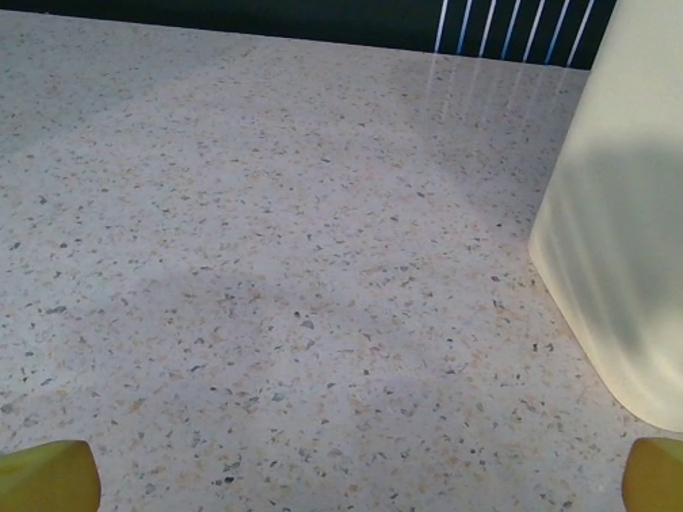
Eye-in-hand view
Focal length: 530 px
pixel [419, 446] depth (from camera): 184 millimeters
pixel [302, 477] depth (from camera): 173 millimeters
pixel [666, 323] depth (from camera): 179 millimeters
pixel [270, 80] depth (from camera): 368 millimeters
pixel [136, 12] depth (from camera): 441 millimeters
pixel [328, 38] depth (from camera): 447 millimeters
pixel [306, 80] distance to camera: 372 millimeters
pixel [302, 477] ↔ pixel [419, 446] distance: 42 millimeters
